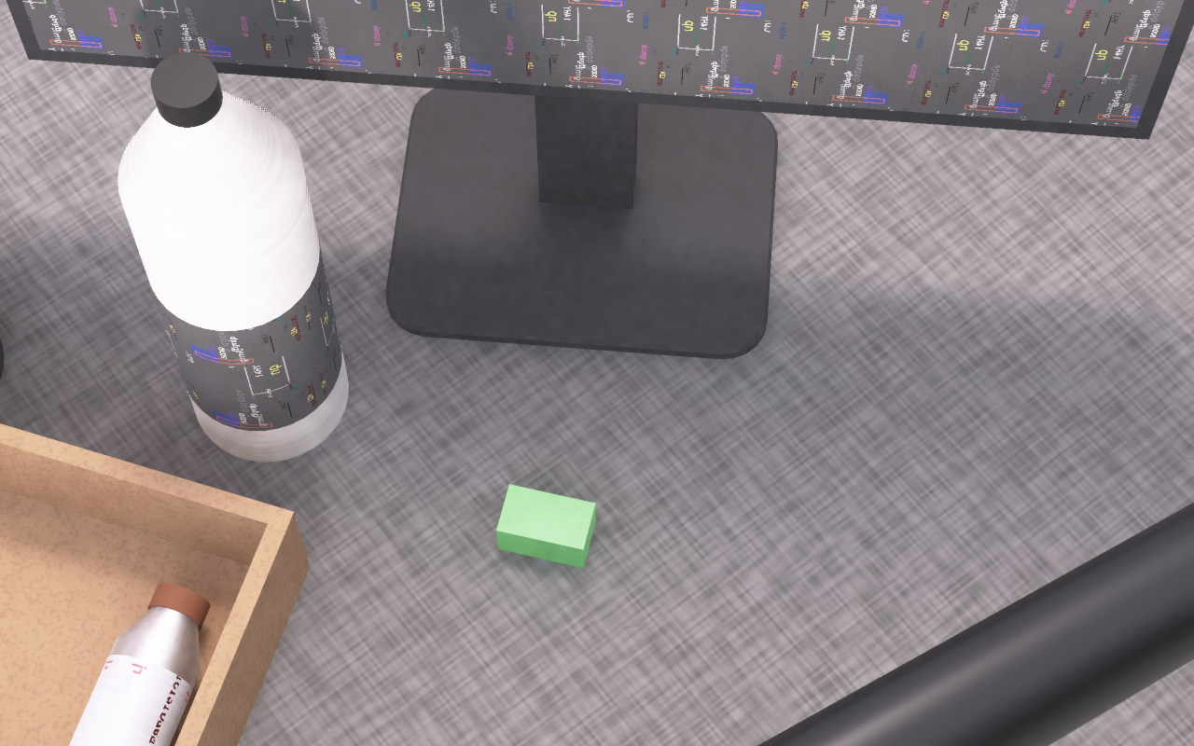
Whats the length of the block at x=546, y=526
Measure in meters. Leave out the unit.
0.05

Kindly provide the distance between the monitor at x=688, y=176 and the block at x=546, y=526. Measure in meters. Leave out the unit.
0.25

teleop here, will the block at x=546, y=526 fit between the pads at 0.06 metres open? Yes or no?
Yes.

